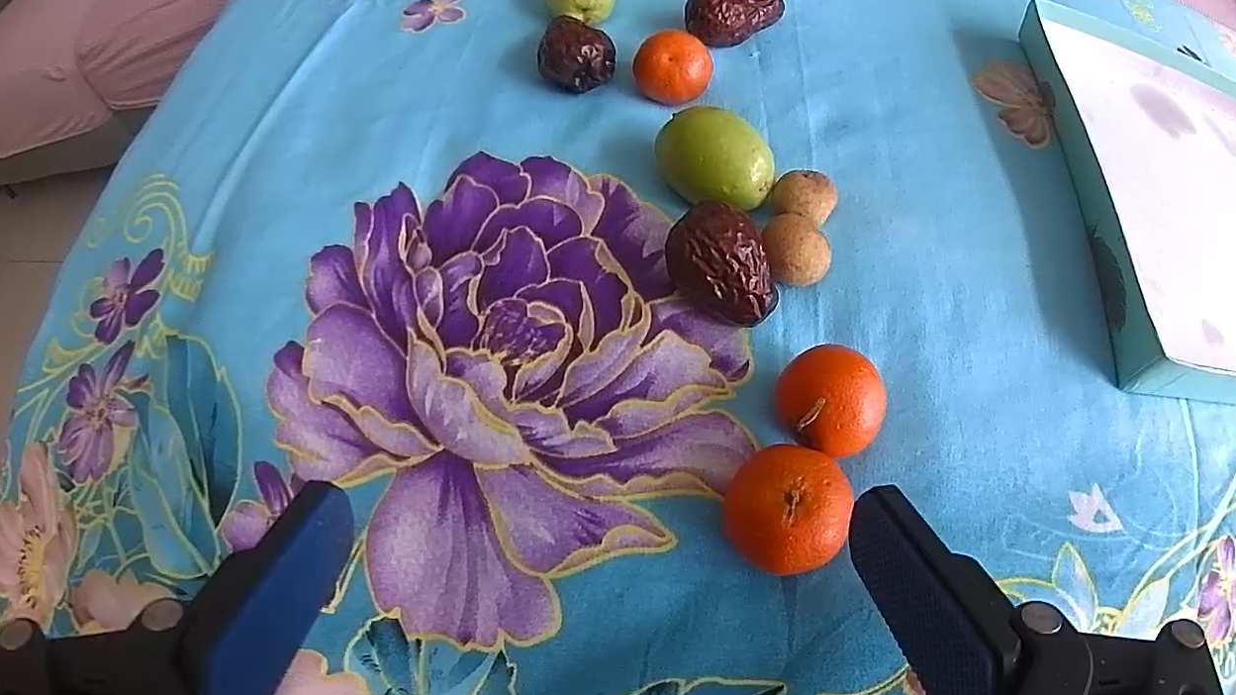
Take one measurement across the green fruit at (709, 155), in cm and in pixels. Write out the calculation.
Actual span: about 4.8 cm
Edges: (654, 148), (775, 164)
Span in the image = sqrt((775 - 654)^2 + (164 - 148)^2) = 122 px
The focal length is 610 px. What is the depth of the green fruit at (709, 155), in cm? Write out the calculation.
Distance = focal length * actual span / span in the image = 610 * 4.8 / 122 = 24.0 cm
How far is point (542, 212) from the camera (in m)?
0.24
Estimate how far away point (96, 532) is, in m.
0.19
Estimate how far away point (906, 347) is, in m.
0.20
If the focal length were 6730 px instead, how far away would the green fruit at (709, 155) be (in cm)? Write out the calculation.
Distance = focal length * actual span / span in the image = 6730 * 4.8 / 122 = 264.8 cm
